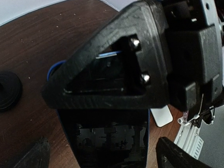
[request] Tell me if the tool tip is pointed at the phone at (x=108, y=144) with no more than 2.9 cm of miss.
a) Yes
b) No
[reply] a
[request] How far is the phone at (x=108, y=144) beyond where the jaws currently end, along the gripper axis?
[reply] 11 mm
